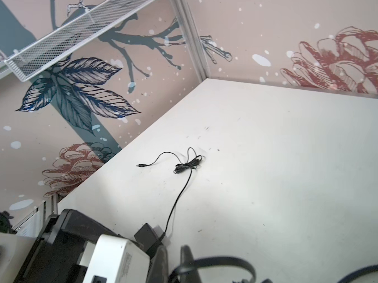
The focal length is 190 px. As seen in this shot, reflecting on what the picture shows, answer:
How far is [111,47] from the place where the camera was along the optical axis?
2.001ft

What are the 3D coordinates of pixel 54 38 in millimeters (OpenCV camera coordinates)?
(-353, -254, 471)

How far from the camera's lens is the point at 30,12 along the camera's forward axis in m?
0.473

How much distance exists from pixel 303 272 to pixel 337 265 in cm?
3.9

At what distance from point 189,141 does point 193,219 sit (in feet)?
0.741

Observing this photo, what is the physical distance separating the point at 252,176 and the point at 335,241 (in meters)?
0.150

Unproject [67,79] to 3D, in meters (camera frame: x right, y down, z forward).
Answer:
(-0.380, -0.180, 0.560)

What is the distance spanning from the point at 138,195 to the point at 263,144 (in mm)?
319

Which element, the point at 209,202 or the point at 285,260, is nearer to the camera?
the point at 285,260

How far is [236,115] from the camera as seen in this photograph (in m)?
0.541

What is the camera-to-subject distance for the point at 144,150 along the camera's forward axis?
597 millimetres

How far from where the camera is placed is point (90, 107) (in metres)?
0.622

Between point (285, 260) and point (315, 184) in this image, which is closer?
point (285, 260)

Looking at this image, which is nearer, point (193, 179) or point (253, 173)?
point (253, 173)

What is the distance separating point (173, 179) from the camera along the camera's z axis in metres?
0.460

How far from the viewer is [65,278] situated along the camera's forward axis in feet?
0.577

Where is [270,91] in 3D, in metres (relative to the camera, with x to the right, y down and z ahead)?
(0.227, -0.130, 0.554)

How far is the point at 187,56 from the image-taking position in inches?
30.75

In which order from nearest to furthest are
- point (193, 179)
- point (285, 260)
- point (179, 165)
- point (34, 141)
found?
point (285, 260)
point (193, 179)
point (179, 165)
point (34, 141)

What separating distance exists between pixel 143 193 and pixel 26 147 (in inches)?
16.20

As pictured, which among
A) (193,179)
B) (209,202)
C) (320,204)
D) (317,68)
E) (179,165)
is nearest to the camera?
(320,204)

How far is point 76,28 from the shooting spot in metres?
0.499

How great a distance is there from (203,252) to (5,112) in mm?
628
